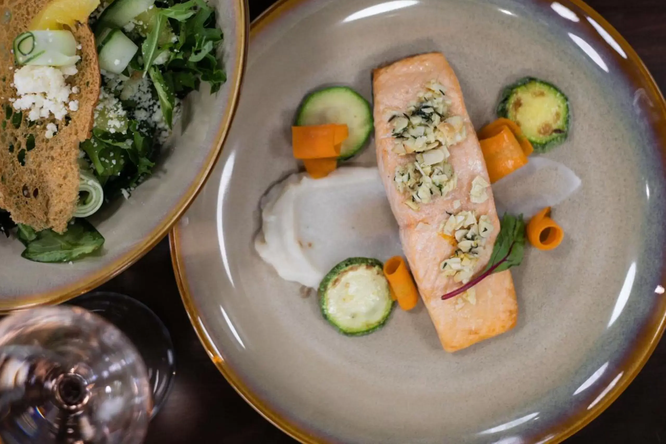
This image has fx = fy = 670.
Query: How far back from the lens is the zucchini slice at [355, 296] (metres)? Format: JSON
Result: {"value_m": 0.365}
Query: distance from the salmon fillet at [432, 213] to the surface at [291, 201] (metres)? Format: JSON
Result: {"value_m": 0.077}
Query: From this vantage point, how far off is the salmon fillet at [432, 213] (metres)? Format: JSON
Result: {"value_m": 0.359}
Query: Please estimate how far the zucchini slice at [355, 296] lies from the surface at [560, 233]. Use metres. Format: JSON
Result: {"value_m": 0.115}
